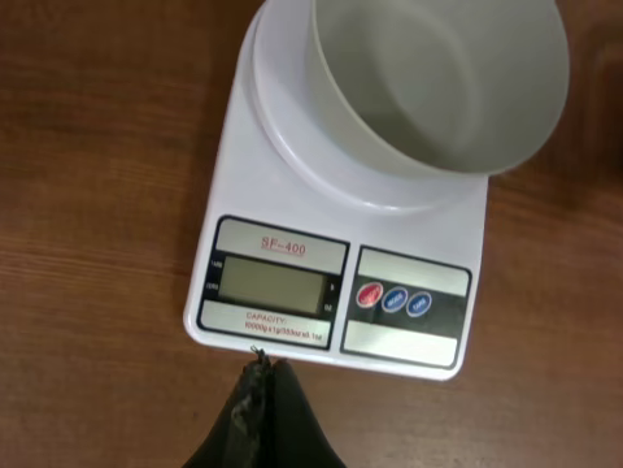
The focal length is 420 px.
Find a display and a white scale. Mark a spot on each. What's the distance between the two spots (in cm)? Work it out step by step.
Display: pixel (266, 285), depth ≈ 20.7 cm
White scale: pixel (335, 284), depth ≈ 21.5 cm
Offset in the image plane ≈ 3.5 cm
Depth offset = 21.5 - 20.7 = 0.8 cm
Straight-line distance = √(offset in the image plane² + depth offset²) = √(3.5² + 0.8²) = 3.6 cm
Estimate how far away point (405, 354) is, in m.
0.223
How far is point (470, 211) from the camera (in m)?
0.235
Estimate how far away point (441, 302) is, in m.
0.227
